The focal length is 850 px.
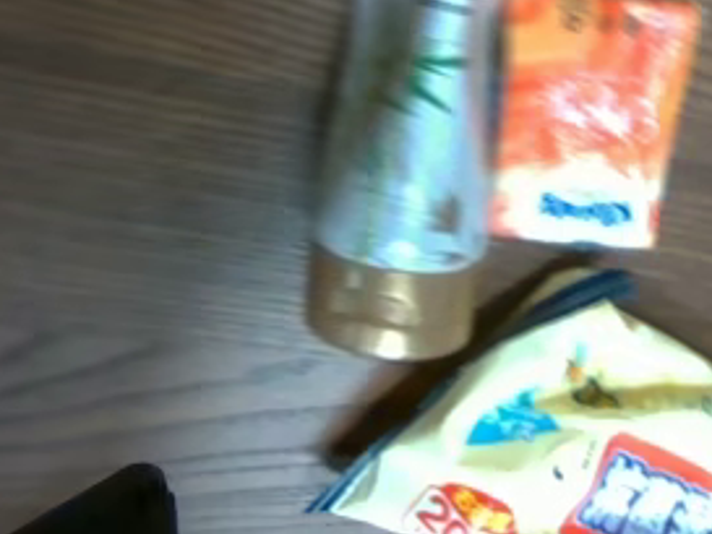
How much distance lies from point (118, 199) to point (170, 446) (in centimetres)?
9.2

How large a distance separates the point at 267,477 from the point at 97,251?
100 mm

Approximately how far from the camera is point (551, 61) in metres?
0.217

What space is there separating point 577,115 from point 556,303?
0.064 metres

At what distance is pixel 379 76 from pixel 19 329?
148 millimetres

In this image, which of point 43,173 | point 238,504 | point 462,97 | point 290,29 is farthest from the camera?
point 238,504

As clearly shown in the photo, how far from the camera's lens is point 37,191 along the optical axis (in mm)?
268

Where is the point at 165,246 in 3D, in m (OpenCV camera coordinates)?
(-0.056, -0.007, 0.276)

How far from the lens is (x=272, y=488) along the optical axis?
12.58 inches

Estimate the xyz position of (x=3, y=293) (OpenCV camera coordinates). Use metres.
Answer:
(-0.103, 0.007, 0.284)

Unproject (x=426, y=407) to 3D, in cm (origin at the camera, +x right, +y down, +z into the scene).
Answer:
(2.3, 4.5, 27.8)

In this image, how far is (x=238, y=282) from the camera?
28.1cm

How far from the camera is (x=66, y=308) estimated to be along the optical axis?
28.6 cm

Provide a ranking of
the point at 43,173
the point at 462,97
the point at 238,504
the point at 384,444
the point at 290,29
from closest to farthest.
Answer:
the point at 462,97 → the point at 290,29 → the point at 43,173 → the point at 384,444 → the point at 238,504

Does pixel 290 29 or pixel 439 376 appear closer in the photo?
pixel 290 29

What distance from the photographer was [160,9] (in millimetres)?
242

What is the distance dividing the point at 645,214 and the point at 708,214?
0.047 m

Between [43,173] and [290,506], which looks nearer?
[43,173]

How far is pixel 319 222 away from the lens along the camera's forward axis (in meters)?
0.230

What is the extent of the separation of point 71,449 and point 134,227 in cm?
8.6

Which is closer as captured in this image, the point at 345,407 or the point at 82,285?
the point at 82,285

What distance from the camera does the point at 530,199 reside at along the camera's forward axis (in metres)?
0.237

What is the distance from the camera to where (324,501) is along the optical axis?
301mm
